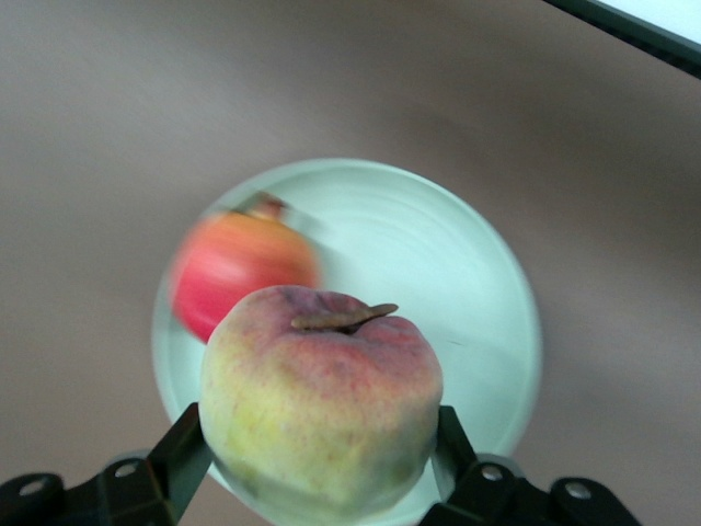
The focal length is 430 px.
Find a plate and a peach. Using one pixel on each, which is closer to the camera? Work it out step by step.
Plate: pixel (400, 241), depth ≈ 26.6 cm
Peach: pixel (322, 386), depth ≈ 11.3 cm
Compare the depths: 11.3 < 26.6
Closer to the camera: peach
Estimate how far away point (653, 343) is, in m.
0.267
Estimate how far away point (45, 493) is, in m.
0.099
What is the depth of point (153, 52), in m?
0.270
